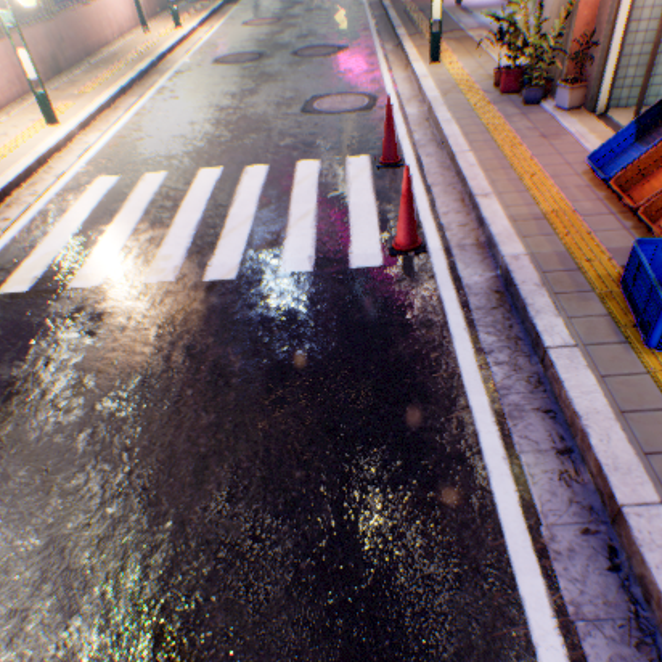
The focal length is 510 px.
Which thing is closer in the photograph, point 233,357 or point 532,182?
point 233,357

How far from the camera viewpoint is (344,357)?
4.24 m

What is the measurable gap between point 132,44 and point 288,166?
11505 millimetres

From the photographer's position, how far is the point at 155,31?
17.9 metres

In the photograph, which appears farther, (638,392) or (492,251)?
(492,251)

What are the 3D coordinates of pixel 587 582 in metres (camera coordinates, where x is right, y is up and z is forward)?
(1.36, -1.33, 2.55)

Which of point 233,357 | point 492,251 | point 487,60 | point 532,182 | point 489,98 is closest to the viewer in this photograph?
point 233,357

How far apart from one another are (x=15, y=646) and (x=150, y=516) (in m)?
0.92

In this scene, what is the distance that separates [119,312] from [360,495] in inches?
126

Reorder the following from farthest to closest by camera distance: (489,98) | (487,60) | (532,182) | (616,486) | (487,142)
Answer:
(487,60) > (489,98) > (487,142) > (532,182) > (616,486)

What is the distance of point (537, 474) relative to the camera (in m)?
3.12

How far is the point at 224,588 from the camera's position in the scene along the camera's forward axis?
2740 millimetres

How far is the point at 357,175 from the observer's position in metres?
7.33

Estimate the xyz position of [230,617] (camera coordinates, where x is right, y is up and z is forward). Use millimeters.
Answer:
(-533, -1532, 2608)

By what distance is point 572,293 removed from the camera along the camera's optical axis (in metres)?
4.30

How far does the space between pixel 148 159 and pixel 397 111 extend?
434cm

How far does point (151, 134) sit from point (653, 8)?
7.93m

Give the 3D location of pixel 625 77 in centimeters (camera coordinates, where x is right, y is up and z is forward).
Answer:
(427, 360, 769)

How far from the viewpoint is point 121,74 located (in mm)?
12929

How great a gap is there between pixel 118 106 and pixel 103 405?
368 inches

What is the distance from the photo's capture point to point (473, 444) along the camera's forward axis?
11.1 ft

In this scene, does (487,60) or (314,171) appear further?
(487,60)

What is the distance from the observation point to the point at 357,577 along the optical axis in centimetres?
271
